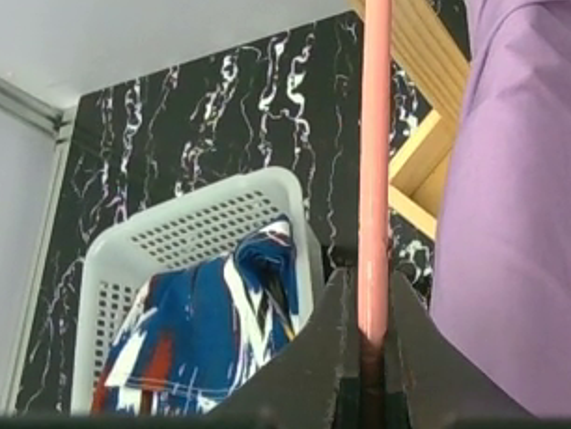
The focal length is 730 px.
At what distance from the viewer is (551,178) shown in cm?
22.0

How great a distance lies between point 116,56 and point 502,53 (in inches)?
32.57

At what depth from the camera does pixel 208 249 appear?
784mm

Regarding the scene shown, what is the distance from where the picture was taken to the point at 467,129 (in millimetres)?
239

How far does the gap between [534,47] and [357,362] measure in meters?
0.182

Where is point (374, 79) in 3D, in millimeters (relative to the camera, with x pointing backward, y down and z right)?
(-115, -22, 14)

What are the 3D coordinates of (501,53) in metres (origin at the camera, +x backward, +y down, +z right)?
(-0.245, -0.056, 0.075)

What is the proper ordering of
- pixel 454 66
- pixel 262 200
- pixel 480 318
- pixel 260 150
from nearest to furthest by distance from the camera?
pixel 480 318, pixel 454 66, pixel 262 200, pixel 260 150

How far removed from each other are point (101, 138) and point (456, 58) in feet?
1.904

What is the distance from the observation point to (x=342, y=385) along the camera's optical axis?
88mm

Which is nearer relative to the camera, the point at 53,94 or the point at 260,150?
the point at 260,150

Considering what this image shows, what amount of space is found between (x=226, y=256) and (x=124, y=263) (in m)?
0.126

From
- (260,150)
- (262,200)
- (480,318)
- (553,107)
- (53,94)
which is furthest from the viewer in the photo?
(53,94)

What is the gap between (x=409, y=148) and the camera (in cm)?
68.3

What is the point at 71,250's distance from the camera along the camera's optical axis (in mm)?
981

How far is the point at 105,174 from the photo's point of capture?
100.3 centimetres

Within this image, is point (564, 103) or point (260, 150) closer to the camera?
point (564, 103)

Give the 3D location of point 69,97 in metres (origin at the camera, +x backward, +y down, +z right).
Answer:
(-1.112, -0.171, -0.312)

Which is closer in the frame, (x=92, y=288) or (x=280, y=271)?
(x=280, y=271)

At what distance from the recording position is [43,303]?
97.3 cm

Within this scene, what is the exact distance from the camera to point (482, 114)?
0.772 feet

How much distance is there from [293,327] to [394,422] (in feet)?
1.903

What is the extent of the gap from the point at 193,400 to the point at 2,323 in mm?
411
